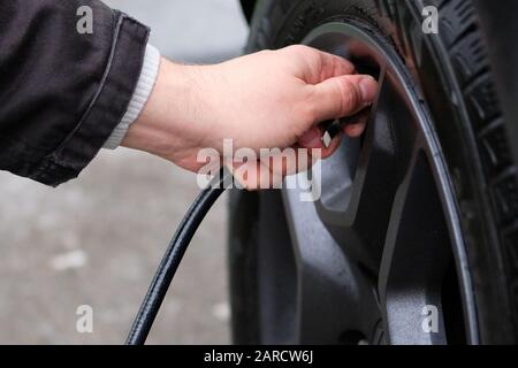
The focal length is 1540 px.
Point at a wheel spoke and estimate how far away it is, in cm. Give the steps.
Position in the image: (370, 182)
Endpoints: (349, 255), (388, 71)
Size in pixels = sqrt((388 - 349)^2 + (255 - 71)^2) = 188 px
Real size ≈ 14.8 cm
Depth = focal length * real size / size in pixels = 1540 * 14.8 / 188 = 121.2 cm
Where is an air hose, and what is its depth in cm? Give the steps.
Position in the image: (185, 240)
Endpoints: (126, 342), (351, 116)
Size in pixels = sqrt((351 - 126)^2 + (342 - 116)^2) = 319 px
Real size ≈ 25.8 cm
Depth = focal length * real size / size in pixels = 1540 * 25.8 / 319 = 124.6 cm
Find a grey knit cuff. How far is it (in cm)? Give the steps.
Position in the image: (137, 97)
Endpoints: (113, 148), (158, 51)
Size in pixels = sqrt((158 - 113)^2 + (148 - 51)^2) = 107 px
Real size ≈ 8.2 cm
Depth = focal length * real size / size in pixels = 1540 * 8.2 / 107 = 118.0 cm
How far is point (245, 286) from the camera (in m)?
1.551
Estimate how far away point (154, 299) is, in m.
1.243
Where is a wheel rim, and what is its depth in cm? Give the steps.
Position in the image: (374, 227)
Endpoints: (370, 342), (381, 38)
Size in pixels = sqrt((381 - 370)^2 + (342 - 38)^2) = 304 px
Real size ≈ 23.3 cm
Depth = focal length * real size / size in pixels = 1540 * 23.3 / 304 = 118.0 cm
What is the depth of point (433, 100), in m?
1.038
